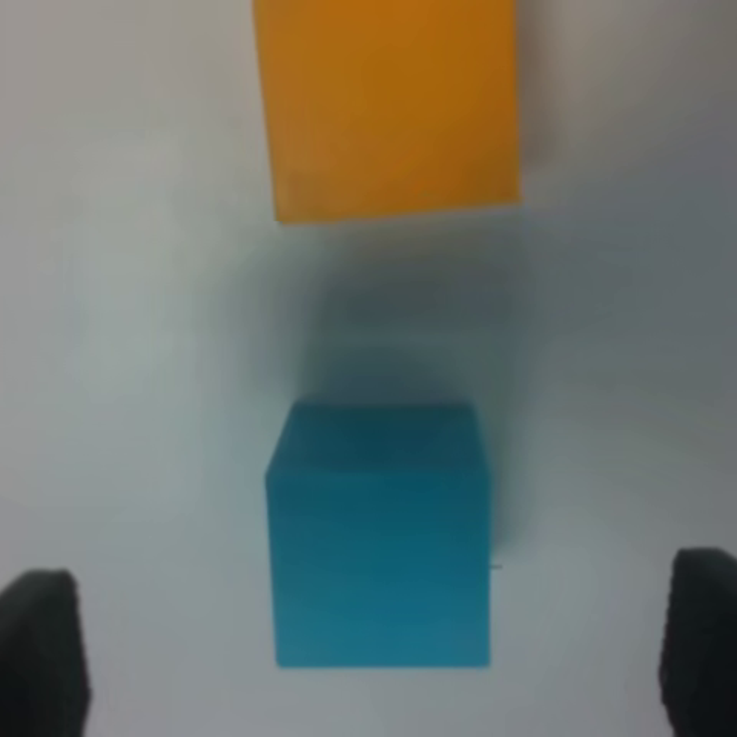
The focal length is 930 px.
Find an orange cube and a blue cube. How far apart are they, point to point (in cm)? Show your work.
Orange cube: pixel (384, 102), depth ≈ 15.1 cm
Blue cube: pixel (378, 532), depth ≈ 17.1 cm
Offset in the image plane ≈ 7.3 cm
Depth offset = 17.1 − 15.1 = 2.0 cm
Distance = √(offset in the image plane² + depth offset²) = √(7.3² + 2.0²) = 7.6 cm
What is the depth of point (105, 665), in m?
0.23
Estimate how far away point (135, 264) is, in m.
0.20
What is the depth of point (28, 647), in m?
0.10
